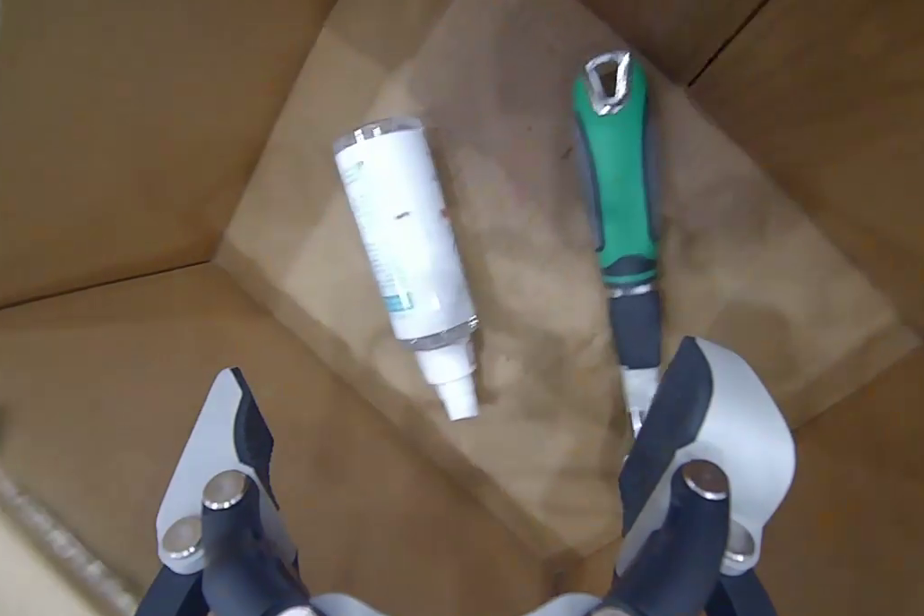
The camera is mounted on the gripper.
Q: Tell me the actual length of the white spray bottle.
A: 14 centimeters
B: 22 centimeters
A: A
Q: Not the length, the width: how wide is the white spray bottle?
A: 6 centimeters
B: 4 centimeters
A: B
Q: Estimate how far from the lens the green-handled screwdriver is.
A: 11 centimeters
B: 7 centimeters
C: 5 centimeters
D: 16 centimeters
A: D
